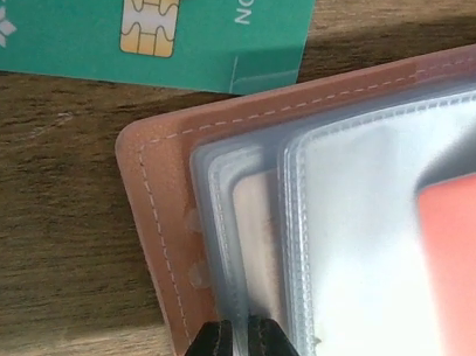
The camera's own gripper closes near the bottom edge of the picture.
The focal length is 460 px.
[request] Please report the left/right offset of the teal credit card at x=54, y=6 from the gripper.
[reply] left 1.1 inches
